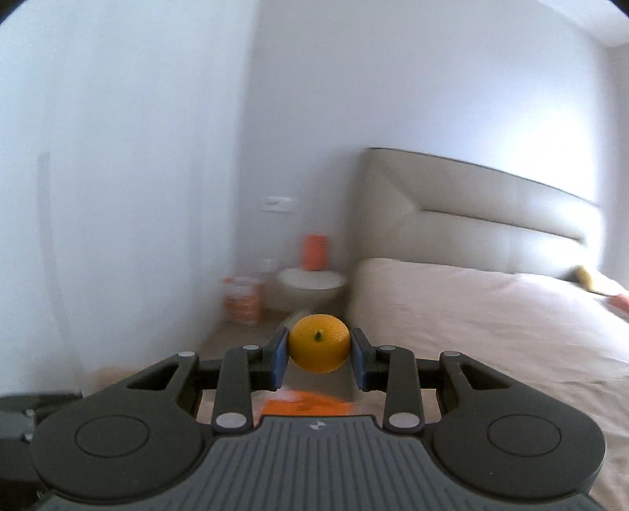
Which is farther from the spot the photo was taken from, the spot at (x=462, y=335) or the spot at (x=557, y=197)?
the spot at (x=557, y=197)
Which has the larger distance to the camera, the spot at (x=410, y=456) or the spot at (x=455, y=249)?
the spot at (x=455, y=249)
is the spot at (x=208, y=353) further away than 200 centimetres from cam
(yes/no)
no
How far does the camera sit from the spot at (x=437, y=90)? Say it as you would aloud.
one hundred thirty-five centimetres
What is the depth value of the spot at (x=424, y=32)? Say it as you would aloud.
one hundred twenty-four centimetres
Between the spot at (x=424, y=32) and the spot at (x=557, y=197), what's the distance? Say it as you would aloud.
one hundred twenty-six centimetres
